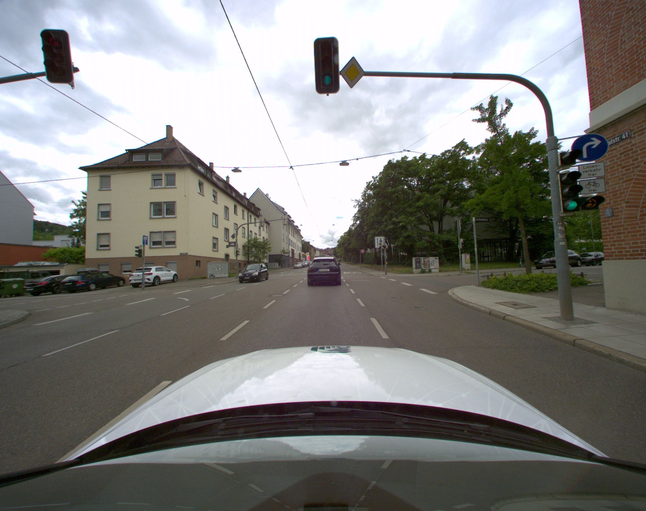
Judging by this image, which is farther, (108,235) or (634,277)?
(108,235)

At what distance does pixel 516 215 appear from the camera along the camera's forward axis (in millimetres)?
10256

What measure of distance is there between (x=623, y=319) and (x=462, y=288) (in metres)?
5.11

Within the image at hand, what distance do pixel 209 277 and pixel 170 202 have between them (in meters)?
8.11

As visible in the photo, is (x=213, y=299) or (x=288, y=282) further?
(x=288, y=282)

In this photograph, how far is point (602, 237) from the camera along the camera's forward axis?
5637mm

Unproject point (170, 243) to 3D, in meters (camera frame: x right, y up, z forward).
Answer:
(-15.43, 1.07, 23.73)

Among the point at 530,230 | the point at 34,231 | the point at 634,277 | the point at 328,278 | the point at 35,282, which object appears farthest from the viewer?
the point at 34,231

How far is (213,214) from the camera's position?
95.5ft

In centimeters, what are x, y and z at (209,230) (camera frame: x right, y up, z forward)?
(-1351, 269, 2773)

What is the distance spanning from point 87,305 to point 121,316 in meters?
4.38

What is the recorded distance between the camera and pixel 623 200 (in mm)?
5217

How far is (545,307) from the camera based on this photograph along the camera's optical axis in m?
6.07

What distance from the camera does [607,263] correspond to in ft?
18.2

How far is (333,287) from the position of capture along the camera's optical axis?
1275 cm

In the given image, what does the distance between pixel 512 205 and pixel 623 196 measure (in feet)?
18.9

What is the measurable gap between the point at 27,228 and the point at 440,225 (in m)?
58.1

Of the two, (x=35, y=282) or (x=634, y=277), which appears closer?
(x=634, y=277)

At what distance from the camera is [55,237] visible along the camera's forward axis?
52951 millimetres

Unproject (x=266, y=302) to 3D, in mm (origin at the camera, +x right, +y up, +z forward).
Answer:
(-2175, -1689, 8537)

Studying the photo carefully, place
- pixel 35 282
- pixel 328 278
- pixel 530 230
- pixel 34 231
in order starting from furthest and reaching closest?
1. pixel 34 231
2. pixel 530 230
3. pixel 35 282
4. pixel 328 278

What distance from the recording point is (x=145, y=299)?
1128cm

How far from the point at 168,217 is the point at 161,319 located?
20.7 meters
